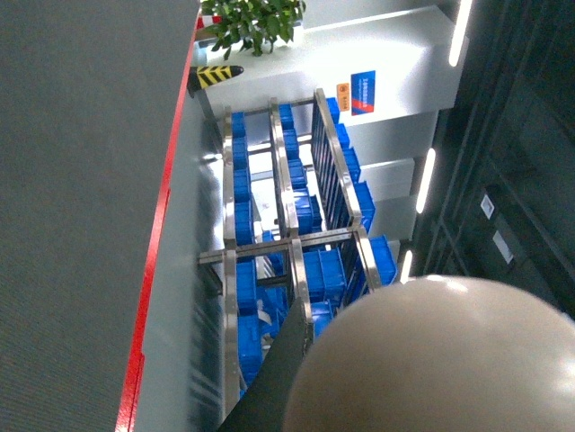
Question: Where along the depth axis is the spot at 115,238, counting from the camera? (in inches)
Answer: Somewhere near 14.4 in.

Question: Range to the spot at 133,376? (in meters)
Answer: It's 0.351 m away.

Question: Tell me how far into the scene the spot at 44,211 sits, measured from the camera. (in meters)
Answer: Roughly 0.275 m.

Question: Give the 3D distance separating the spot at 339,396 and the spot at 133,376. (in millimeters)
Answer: 344 mm

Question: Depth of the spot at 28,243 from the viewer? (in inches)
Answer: 9.9 in from the camera.

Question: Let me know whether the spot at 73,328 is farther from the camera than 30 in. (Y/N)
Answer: N

